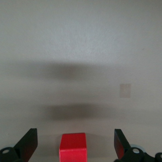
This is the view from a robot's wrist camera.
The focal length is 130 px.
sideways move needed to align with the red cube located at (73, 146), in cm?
Left: 1.1 centimeters.
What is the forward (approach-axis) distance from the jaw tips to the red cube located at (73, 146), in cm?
6.8 centimeters.
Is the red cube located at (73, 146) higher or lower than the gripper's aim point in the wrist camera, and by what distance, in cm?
Down: 6.1 centimeters.
